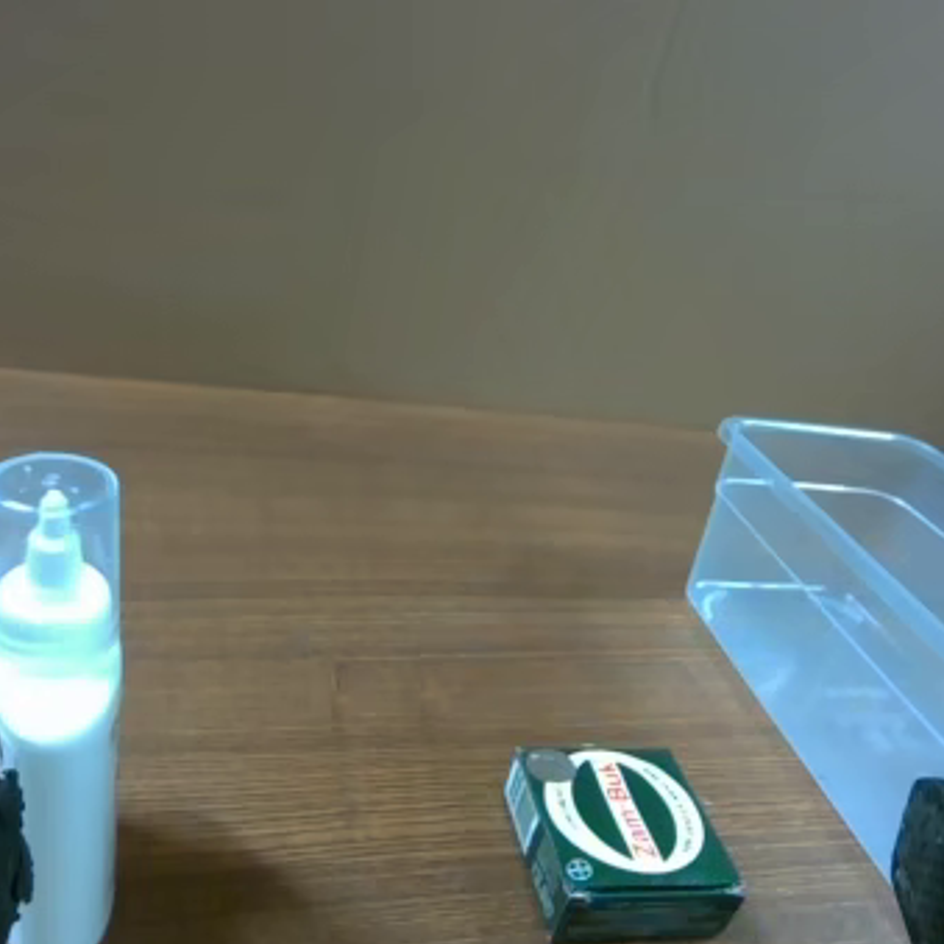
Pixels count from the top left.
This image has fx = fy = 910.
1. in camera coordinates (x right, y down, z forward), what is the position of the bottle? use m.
(-0.092, 0.034, 0.199)
